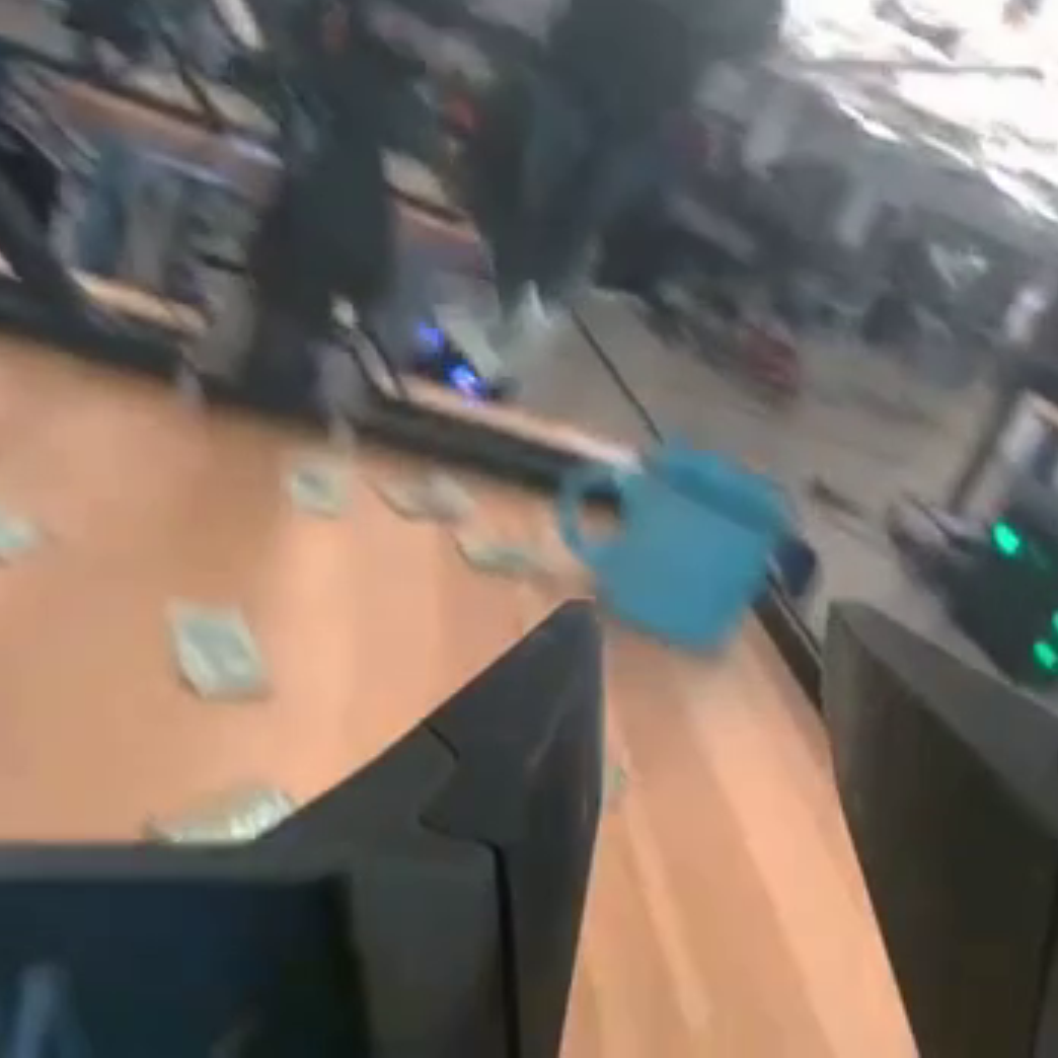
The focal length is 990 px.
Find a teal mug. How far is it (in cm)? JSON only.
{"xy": [676, 567], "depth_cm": 59.9}
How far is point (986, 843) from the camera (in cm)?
7.1
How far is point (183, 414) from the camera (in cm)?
64.4
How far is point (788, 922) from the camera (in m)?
0.416
